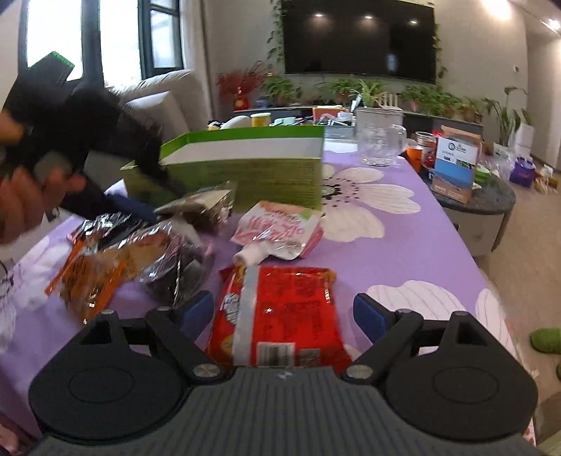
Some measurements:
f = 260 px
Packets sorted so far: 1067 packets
Q1. Does the camera see the round side table located at (490, 200) at a greater distance than the surface at (307, 96)?
A1. no

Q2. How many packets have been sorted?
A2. 1067 packets

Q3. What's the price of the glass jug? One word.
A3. Unknown

Q4. How far apart, point to point, are the green box located at (245, 175) and the point located at (280, 227)? Use mm. Roughly is fine.
A4. 85

Q5. Give me the range from the camera to the red packet located at (280, 308). Use mm. Roughly is fine.
A5. 146

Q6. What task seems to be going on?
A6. A gripper seems to be picking up packets, perhaps to put them in the green box.

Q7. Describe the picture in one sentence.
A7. Black gripper fingers reach over a table with a purple floral cloth, holding shiny packets and a green box, in a room with plants, a jug and a large dark screen.

